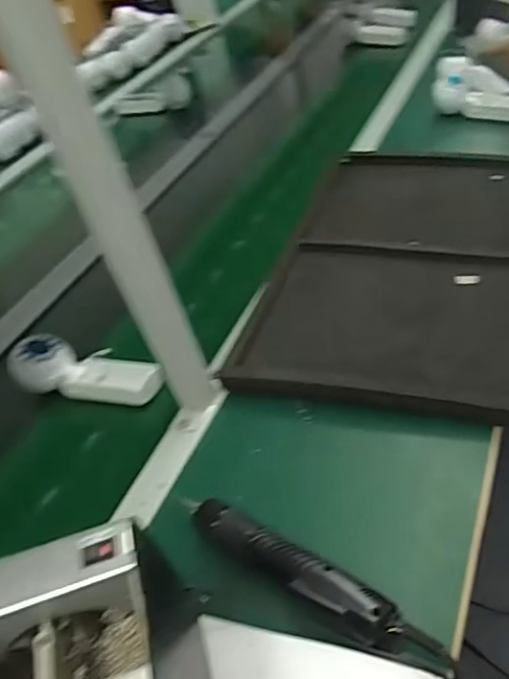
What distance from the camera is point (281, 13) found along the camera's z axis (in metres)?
2.456

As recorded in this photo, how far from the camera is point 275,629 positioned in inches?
17.33

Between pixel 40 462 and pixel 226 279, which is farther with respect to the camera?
pixel 226 279

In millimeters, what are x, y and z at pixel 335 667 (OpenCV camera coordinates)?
(60, 250, 405)

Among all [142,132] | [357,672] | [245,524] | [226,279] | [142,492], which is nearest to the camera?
[357,672]

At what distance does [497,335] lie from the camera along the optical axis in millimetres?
636

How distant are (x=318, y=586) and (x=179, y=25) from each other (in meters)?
1.807

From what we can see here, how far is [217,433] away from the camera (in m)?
0.613

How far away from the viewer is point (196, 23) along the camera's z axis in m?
1.890

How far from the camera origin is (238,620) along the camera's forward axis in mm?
453

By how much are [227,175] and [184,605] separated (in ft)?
3.196

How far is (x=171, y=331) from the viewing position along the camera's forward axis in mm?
596

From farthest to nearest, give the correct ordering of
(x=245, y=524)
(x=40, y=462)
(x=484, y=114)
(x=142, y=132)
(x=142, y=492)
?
(x=142, y=132) → (x=484, y=114) → (x=40, y=462) → (x=142, y=492) → (x=245, y=524)

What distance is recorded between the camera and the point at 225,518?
0.492 m

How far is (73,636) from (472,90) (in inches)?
45.35

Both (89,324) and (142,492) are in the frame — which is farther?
(89,324)

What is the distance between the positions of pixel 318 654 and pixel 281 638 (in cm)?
3.4

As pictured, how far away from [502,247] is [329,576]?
52.8 cm

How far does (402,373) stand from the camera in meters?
0.617

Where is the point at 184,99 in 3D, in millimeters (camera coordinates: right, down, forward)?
(-139, -518, 1452)

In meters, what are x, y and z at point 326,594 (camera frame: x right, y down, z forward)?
(0.053, 0.194, 0.414)

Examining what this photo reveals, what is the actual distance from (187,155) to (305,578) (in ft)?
3.283

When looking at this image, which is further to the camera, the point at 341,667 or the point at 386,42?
the point at 386,42
